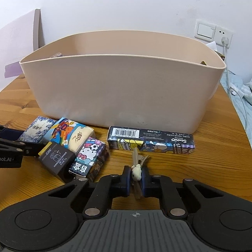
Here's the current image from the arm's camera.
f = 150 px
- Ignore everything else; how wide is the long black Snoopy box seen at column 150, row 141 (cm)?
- That'd be about 2.9 cm.
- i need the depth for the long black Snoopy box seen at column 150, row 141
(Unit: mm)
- Roughly 178 mm from the viewpoint.
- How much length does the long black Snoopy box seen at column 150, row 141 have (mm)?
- 112 mm or so.
